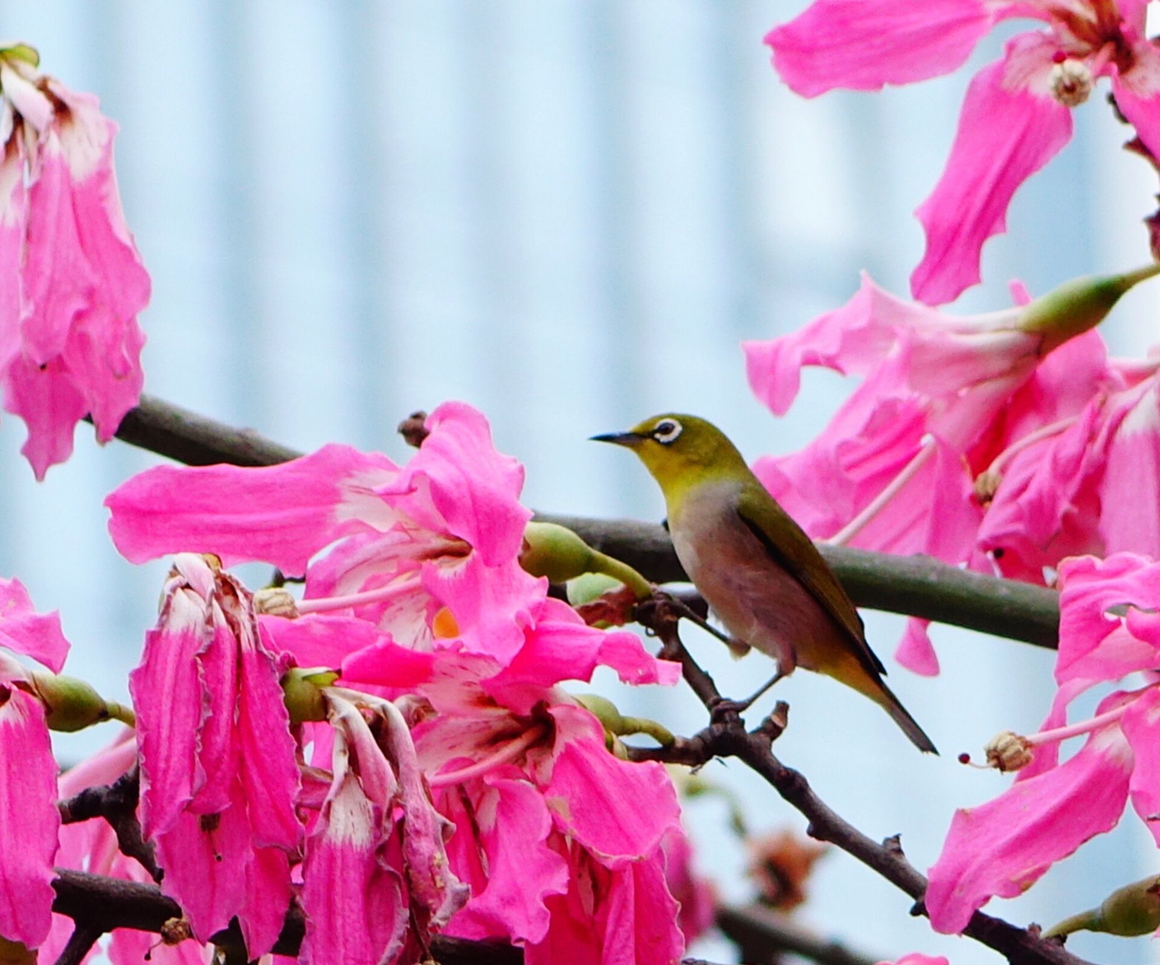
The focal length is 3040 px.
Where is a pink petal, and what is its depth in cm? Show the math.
Position in the image: (251, 508)
Endpoints: (109, 525), (392, 473)
Span in the image = √((392 - 109)² + (525 - 473)²) = 288 px
True span ≈ 6.7 cm
Distance = focal length × true span / span in the image = 3040 × 6.7 / 288 = 70.7 cm
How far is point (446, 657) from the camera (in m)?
0.67
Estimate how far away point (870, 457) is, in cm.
86.2
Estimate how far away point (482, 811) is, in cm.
69.5
